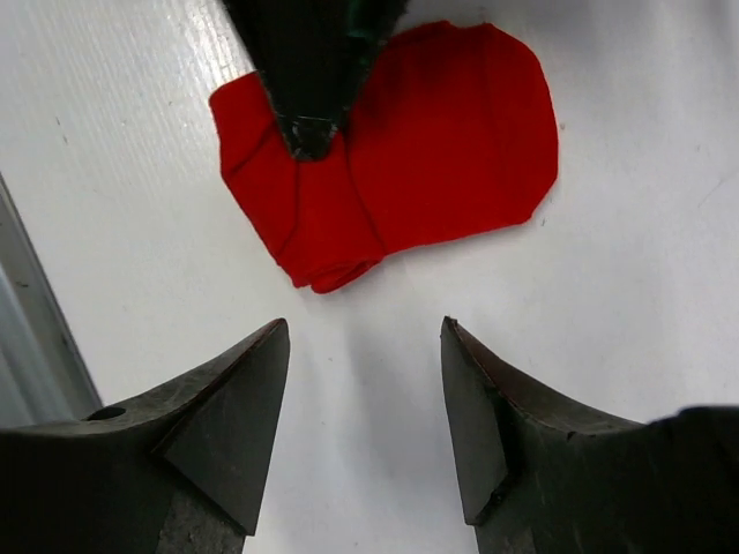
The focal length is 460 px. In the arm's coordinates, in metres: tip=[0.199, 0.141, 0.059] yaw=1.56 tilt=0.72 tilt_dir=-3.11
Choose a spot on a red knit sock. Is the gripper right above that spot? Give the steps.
Red knit sock: at (445, 152)
Going straight down, the gripper lands at: (372, 298)
Error right in the image ≈ 0.029 m
Error up in the image ≈ 0.061 m
Image right, in the arm's axes = (cos(yaw), sin(yaw)) = (cos(1.56), sin(1.56)) = (0.011, 1.000)
Image up, in the arm's axes = (-sin(yaw), cos(yaw)) = (-1.000, 0.011)
Move = error right × image right + error up × image up = 0.029 × (0.011, 1.000) + 0.061 × (-1.000, 0.011) = (-0.061, 0.030) m
New position = tip + move = (0.199, 0.141) + (-0.061, 0.030) = (0.138, 0.171) m
Length of the move = √((-0.061)² + 0.030²) = 0.068 m
Lined up (within 0.02 m)? 0.068 ≥ 0.02, so no
